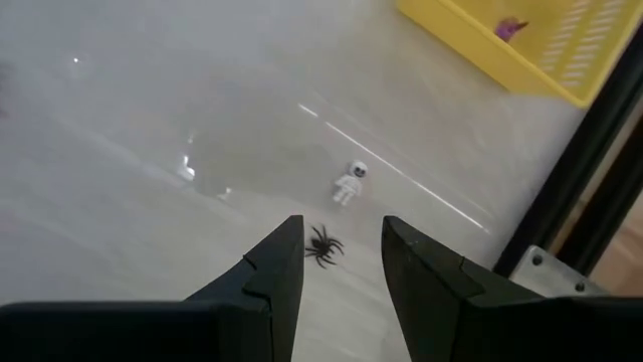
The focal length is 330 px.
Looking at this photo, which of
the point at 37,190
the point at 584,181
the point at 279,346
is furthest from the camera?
the point at 584,181

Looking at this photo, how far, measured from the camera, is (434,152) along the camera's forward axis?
26.3 cm

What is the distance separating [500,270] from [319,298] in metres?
0.159

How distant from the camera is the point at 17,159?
209 mm

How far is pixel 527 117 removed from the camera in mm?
275

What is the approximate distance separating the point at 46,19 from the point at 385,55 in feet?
0.730

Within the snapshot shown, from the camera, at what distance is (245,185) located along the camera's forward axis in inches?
9.39

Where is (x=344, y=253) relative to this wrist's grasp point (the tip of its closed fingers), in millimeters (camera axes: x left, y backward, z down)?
(-9, -152, 40)

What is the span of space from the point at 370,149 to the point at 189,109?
0.134 meters

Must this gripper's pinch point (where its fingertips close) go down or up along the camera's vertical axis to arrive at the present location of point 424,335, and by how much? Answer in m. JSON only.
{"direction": "down", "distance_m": 0.018}

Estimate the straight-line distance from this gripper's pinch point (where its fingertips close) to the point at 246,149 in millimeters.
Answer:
146

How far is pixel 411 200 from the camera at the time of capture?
26.6 centimetres

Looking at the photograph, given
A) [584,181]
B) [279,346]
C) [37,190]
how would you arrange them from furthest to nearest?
[584,181]
[37,190]
[279,346]

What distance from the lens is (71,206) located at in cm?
21.8

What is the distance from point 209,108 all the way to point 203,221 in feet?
0.265

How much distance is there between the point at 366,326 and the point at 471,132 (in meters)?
0.184

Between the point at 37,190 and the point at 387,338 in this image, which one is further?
the point at 387,338

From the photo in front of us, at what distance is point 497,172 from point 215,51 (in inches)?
9.57

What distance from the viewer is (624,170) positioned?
28.9 cm

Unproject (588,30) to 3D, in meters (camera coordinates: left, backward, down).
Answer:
(-0.196, -0.237, -0.110)

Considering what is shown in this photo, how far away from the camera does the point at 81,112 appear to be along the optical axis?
21.1cm

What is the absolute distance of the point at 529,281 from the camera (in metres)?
0.270

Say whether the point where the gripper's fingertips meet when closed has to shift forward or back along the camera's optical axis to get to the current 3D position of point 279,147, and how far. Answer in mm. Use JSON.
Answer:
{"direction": "forward", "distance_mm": 130}

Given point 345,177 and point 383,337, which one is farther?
point 383,337

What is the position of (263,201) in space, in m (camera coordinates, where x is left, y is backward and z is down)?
(0.042, -0.243, 0.015)

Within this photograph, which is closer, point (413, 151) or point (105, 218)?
point (105, 218)

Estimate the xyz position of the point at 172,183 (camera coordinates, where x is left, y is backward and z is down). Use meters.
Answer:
(0.103, -0.228, 0.002)
